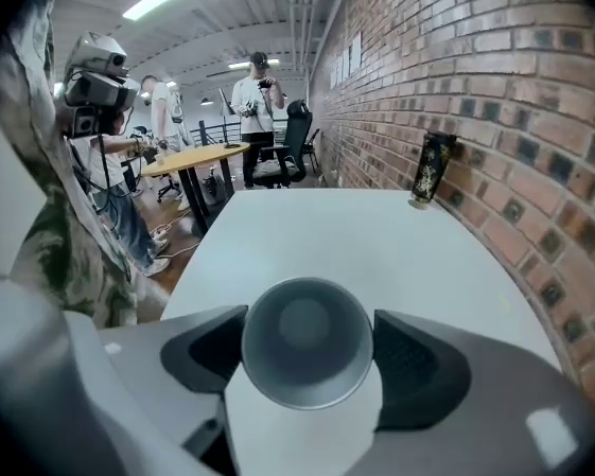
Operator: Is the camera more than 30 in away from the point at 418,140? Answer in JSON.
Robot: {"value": false}
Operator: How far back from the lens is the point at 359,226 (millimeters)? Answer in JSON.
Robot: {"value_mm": 307}
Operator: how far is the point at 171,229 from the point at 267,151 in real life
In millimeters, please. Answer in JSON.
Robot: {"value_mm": 1406}
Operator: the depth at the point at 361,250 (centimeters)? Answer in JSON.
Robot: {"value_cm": 25.8}
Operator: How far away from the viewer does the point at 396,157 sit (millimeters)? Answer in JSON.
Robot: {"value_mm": 577}
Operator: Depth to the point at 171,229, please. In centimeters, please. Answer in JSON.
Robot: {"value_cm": 161.2}
